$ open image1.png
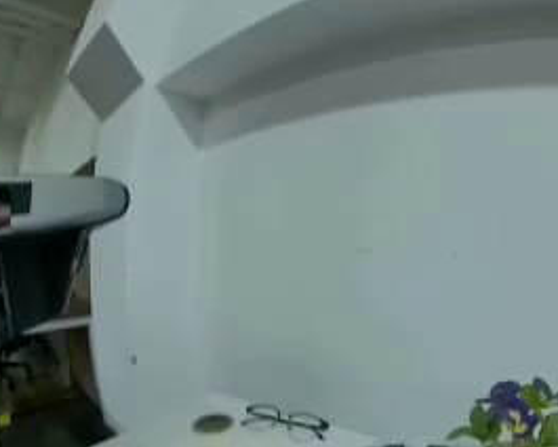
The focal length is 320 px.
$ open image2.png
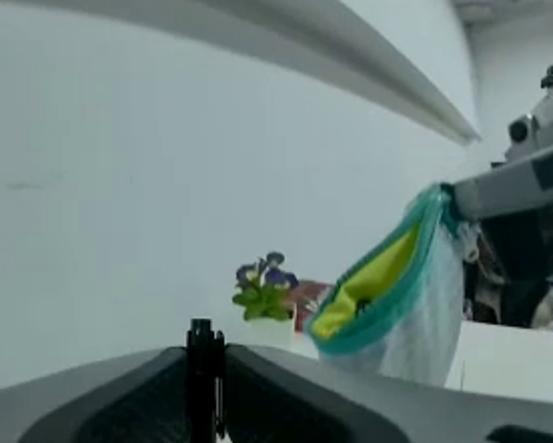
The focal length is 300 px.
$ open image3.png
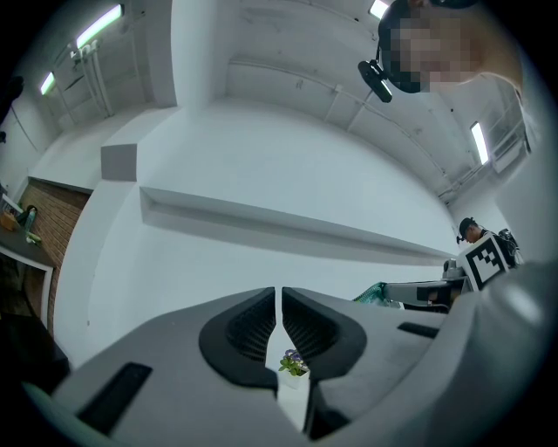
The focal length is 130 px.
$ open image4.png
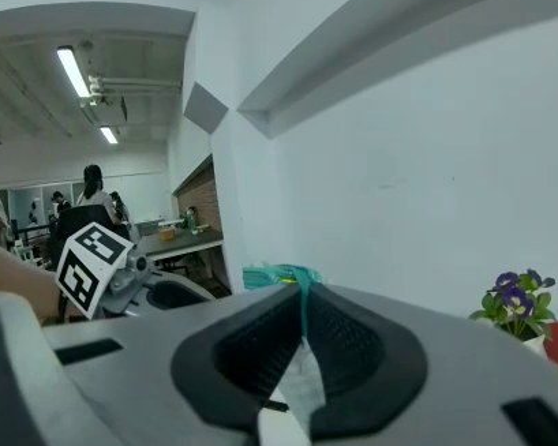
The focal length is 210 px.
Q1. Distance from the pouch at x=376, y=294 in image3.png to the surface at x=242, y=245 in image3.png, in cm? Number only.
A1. 62.0

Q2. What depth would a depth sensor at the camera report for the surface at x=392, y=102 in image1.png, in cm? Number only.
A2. 57.2

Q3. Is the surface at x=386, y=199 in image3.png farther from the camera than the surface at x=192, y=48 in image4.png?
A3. yes

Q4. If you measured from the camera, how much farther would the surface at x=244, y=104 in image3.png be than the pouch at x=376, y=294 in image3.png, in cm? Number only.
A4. 104.8

